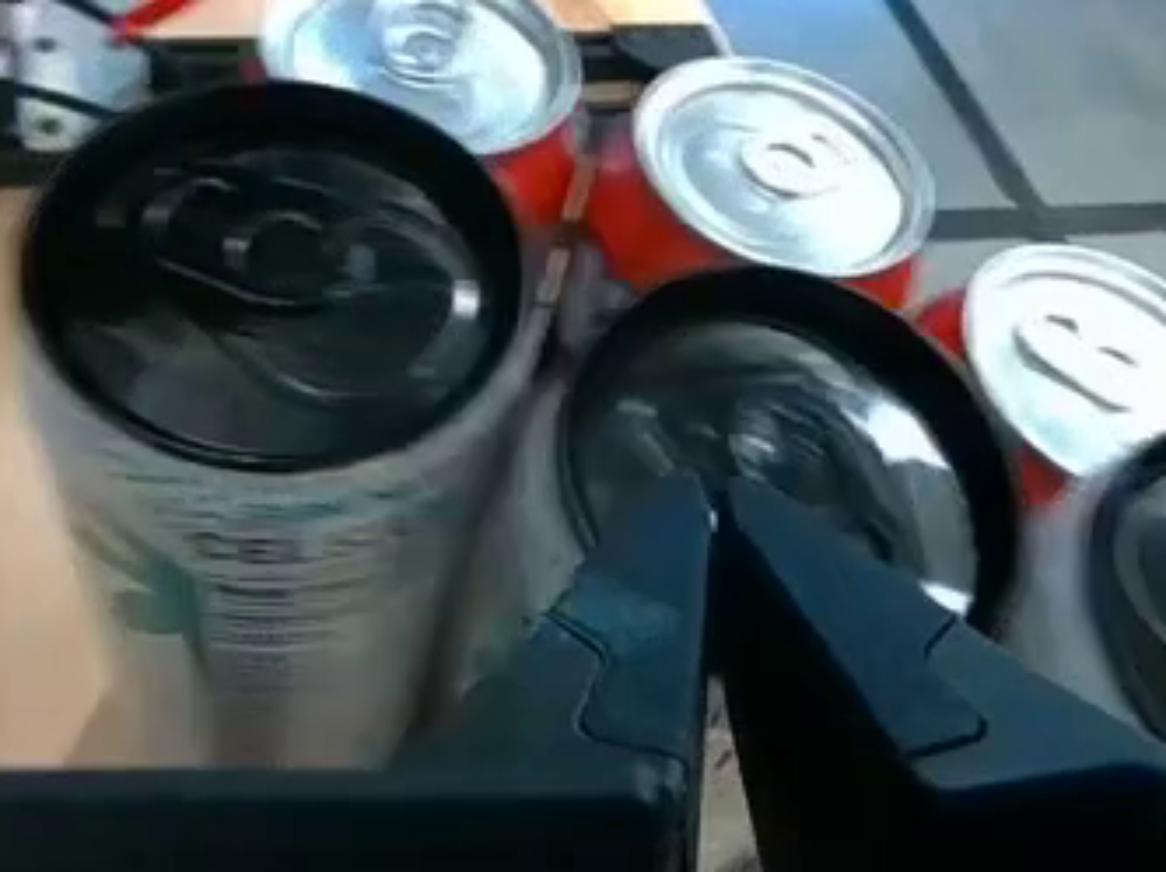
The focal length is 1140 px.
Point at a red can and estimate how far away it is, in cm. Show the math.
Position in the image: (765, 173)
Edge pixels: (588, 205), (929, 172)
Size in the image = √((929 − 588)² + (205 − 172)²) = 343 px
Physical size ≈ 6.4 cm
Distance from the camera = focal length × physical size ÷ size in the image = 1140 × 6.4 ÷ 343 = 21.3 cm
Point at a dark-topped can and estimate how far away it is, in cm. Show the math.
Position in the image: (274, 281)
Edge pixels: (36, 423), (498, 423)
Size in the image = 498 − 36 = 462 px
Physical size ≈ 4.6 cm
Distance from the camera = focal length × physical size ÷ size in the image = 1140 × 4.6 ÷ 462 = 11.4 cm
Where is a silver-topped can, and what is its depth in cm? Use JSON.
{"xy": [407, 29], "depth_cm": 20.1}
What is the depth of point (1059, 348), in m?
0.196
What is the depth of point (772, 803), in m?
0.086
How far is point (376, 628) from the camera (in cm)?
14.0
